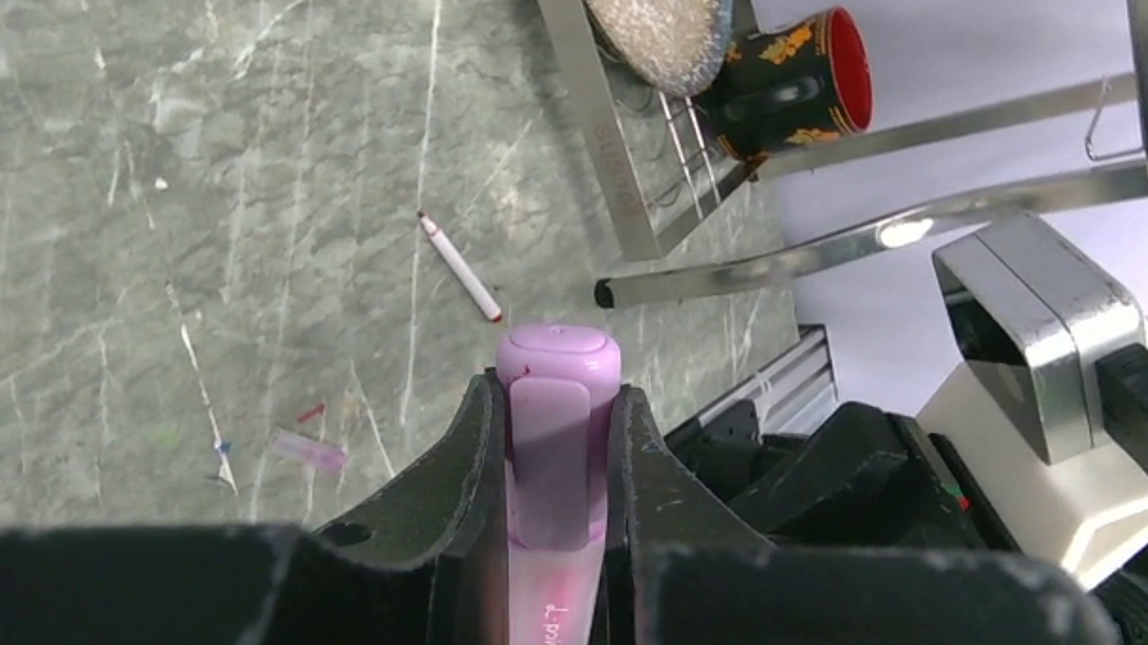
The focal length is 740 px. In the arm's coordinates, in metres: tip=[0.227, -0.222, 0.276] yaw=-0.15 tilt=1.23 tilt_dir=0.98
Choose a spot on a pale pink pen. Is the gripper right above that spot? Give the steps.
Pale pink pen: pixel (556, 371)
Where the gripper would land: (120, 402)
Offset right in the image ≈ -0.012 m, ignoring height (the point only appears right of the landing spot because of the viewpoint)
Offset up in the image ≈ 0.004 m
Image right, in the arm's axes = (cos(yaw), sin(yaw)) = (cos(-0.15), sin(-0.15)) = (0.989, -0.149)
Image up, in the arm's axes = (-sin(yaw), cos(yaw)) = (0.149, 0.989)
Move = offset right × image right + offset up × image up = -0.012 × (0.989, -0.149) + 0.004 × (0.149, 0.989) = (-0.011, 0.006) m
New position = tip + move = (0.227, -0.222) + (-0.011, 0.006) = (0.216, -0.216) m
Length of the move = √((-0.011)² + 0.006²) = 0.013 m
Lined up (within 0.02 m)? 0.013 < 0.02, so yes
